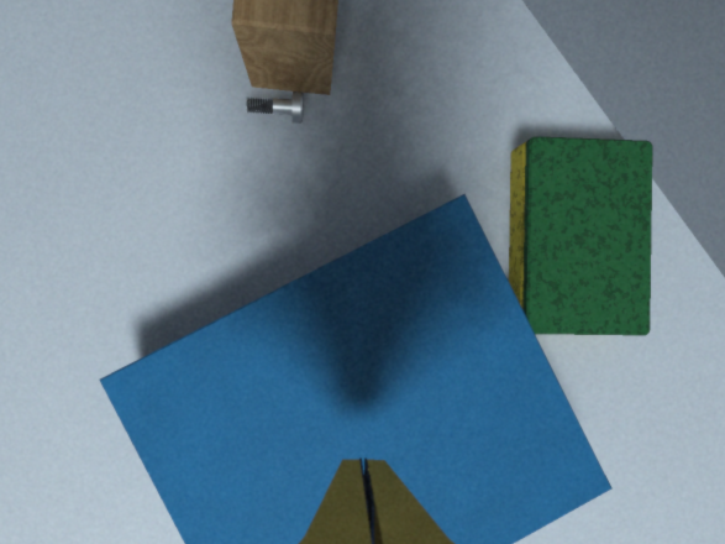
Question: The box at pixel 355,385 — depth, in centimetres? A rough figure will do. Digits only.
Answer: 20

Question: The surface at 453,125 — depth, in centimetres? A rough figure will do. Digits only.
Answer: 25

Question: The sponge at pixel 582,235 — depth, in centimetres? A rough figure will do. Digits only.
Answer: 23

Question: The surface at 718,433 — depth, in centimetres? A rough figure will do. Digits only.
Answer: 26

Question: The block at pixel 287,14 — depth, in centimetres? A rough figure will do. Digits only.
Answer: 18

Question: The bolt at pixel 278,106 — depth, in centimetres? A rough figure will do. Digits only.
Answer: 23

